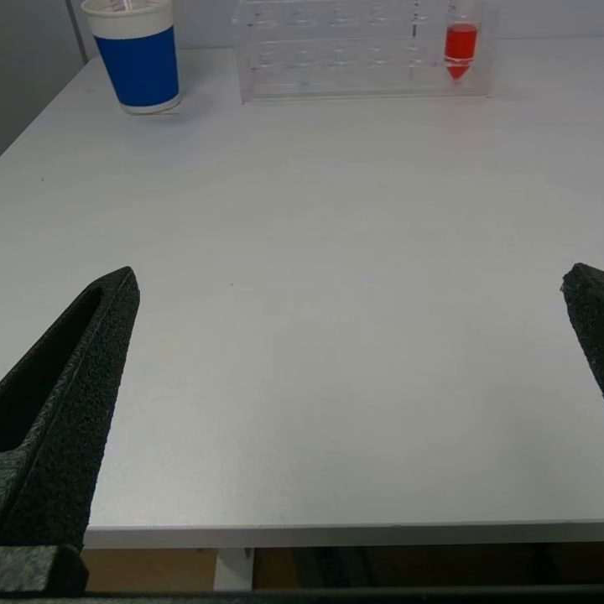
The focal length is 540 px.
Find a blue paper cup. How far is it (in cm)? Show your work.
Position in the image: (132, 26)
Opposite edges: (102, 58), (174, 52)
Size in pixels = √((174 - 102)² + (58 - 52)²) = 72 px
Actual size ≈ 6.4 cm
Depth = focal length · actual size / size in pixels = 540 · 6.4 / 72 = 48.0 cm
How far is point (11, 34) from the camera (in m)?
0.695
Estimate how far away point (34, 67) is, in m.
0.726
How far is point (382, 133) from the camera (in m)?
0.462
